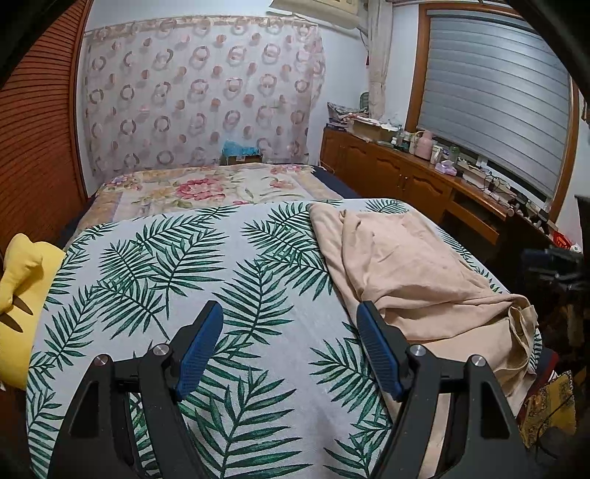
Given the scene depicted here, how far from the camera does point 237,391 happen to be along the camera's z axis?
13.8cm

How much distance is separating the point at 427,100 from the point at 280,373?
7.255 feet

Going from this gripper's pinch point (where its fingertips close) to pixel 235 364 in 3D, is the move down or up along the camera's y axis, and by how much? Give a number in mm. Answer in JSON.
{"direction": "down", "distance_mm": 53}

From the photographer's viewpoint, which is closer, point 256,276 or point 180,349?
point 180,349

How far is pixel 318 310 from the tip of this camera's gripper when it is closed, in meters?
0.088

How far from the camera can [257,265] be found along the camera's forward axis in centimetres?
24.9

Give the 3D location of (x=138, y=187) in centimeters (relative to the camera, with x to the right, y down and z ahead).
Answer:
(-78.9, -32.1, 97.8)

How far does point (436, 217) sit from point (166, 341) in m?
1.524

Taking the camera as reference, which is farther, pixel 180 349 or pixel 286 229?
pixel 286 229

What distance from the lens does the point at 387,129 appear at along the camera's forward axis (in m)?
1.566

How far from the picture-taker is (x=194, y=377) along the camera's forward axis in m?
0.071

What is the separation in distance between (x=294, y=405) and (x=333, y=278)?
5.59 inches

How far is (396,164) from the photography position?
56.68 inches

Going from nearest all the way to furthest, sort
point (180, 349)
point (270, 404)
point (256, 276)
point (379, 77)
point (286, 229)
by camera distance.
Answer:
1. point (180, 349)
2. point (270, 404)
3. point (256, 276)
4. point (286, 229)
5. point (379, 77)

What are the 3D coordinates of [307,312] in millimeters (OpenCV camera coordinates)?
(18, 59, 207)

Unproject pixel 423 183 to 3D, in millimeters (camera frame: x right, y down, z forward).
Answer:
(881, -429, 1269)

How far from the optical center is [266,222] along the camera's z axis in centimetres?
32.4

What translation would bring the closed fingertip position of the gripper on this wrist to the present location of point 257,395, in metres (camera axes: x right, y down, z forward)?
(-0.022, 0.069, 0.007)

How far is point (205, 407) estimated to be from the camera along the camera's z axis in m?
0.122

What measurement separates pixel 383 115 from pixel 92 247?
7.737ft

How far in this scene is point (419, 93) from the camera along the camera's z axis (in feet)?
4.636

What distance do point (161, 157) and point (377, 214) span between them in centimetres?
191.6

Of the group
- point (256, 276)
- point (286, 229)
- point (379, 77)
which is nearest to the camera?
point (256, 276)

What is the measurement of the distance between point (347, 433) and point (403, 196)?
1.612m

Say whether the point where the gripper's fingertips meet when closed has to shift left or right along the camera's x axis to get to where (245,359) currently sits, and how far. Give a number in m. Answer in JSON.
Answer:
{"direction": "left", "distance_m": 0.033}

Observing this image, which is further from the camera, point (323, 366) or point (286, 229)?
point (286, 229)

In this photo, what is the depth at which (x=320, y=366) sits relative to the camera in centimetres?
16.3
